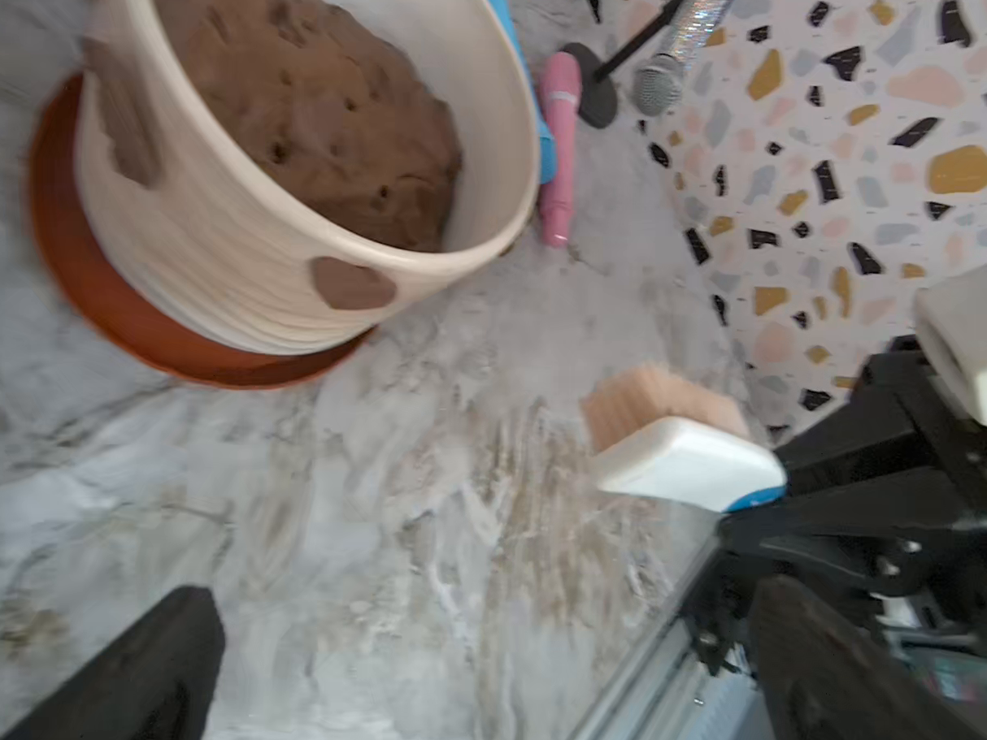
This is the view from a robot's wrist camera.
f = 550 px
Question: From where the fingers are now, what move reaches the cream ribbed ceramic pot at (x=231, y=256)? Give all three directions.
Answer: 10.3 centimetres left, 0.4 centimetres up, 14.1 centimetres forward

Question: How much reach is still needed along the approach axis to get level with the terracotta saucer at (x=101, y=293)?
Answer: ~19.7 centimetres

Question: Sideways, where's the terracotta saucer at (x=101, y=293) compared to the fingertips?
Answer: 20.4 centimetres left

